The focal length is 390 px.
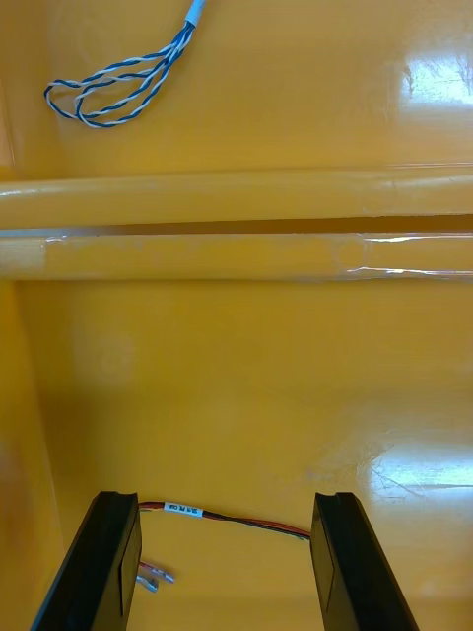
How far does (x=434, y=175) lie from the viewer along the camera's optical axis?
0.12 metres

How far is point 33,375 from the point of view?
0.22 m

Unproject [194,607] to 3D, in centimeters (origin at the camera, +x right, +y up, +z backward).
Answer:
(-2.3, -20.0, -26.3)

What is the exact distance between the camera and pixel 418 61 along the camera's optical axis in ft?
0.56

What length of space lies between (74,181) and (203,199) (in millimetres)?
43

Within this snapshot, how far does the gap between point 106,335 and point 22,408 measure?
6.1 centimetres

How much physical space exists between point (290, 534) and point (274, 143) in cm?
22.9

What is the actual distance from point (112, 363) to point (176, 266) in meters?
0.10

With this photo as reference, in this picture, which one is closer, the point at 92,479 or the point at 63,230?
the point at 63,230

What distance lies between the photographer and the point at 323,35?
0.549 feet

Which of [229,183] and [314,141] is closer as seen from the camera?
[229,183]

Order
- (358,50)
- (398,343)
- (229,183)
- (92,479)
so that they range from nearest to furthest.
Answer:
(229,183) → (358,50) → (398,343) → (92,479)

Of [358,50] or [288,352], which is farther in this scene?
[288,352]

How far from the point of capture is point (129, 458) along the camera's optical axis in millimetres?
230

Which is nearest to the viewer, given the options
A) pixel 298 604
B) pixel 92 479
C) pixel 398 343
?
pixel 398 343

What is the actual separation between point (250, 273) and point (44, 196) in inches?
2.84

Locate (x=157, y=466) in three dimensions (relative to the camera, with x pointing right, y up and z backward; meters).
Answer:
(-0.042, -0.090, -0.232)

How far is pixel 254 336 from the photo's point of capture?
0.21 m

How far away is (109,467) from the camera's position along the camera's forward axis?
23.2cm

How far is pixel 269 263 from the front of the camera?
0.13 metres

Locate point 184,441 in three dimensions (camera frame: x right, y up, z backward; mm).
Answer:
(-25, -73, -226)

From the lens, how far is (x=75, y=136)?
180 mm

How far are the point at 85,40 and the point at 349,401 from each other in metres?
0.22
